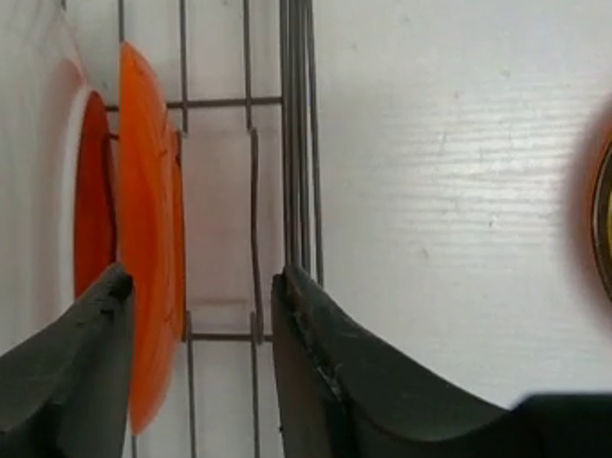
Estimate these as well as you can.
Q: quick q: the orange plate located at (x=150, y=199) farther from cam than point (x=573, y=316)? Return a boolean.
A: False
